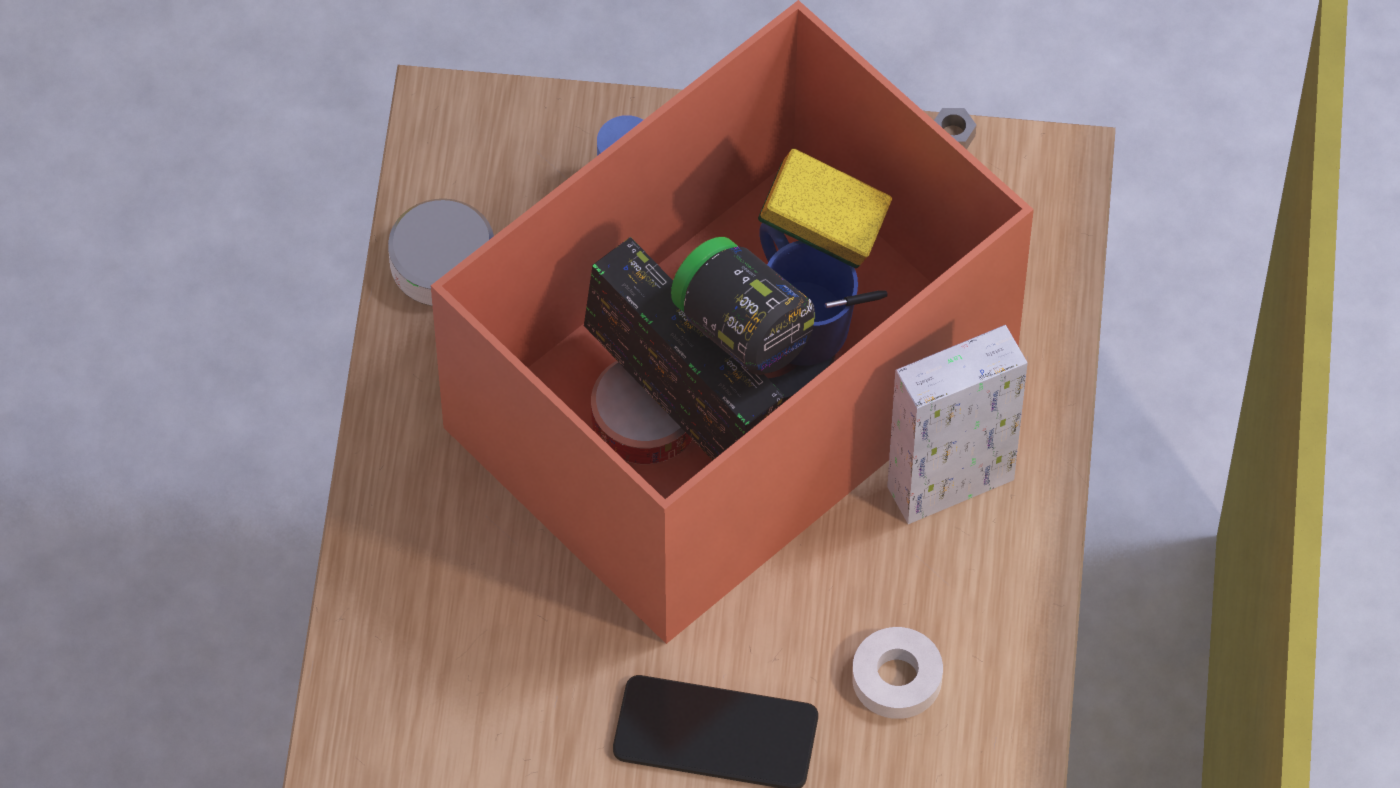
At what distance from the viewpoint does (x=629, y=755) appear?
12.572 feet

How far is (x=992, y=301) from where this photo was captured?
12.774 ft

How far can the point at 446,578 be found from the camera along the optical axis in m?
3.916

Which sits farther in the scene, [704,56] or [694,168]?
[704,56]

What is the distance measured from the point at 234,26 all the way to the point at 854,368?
140.7 cm

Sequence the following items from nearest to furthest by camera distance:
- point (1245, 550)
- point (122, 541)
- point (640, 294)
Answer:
point (640, 294), point (1245, 550), point (122, 541)

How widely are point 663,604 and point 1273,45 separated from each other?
140.7 centimetres

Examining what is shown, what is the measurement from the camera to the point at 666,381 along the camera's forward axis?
12.808 feet

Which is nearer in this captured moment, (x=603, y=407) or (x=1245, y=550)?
(x=603, y=407)

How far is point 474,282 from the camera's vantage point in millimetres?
3827

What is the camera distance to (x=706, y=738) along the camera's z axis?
3.839 metres

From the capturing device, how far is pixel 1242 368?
4822mm

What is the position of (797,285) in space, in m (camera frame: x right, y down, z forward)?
(0.077, -0.086, 4.000)

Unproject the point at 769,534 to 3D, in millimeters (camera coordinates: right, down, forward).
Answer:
(54, 108, 3888)

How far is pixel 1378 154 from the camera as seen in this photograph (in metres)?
4.941

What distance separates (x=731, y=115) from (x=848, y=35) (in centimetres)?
106.7

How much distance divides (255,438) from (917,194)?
103.7 cm
